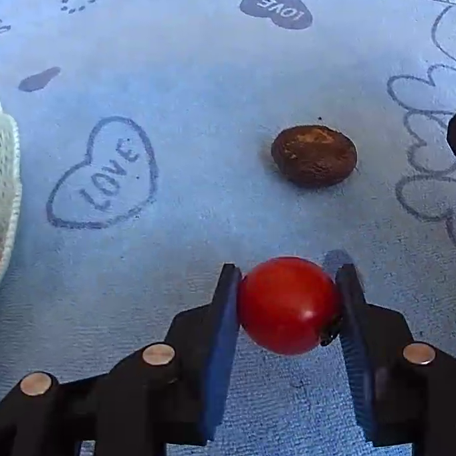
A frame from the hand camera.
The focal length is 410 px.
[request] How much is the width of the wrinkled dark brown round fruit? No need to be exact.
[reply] 0.04 m
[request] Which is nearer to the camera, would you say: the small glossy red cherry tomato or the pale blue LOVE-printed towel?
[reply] The small glossy red cherry tomato
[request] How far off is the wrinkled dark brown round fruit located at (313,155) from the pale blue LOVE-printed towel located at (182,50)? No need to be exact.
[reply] 0.16 m
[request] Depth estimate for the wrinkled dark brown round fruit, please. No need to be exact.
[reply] 0.19 m
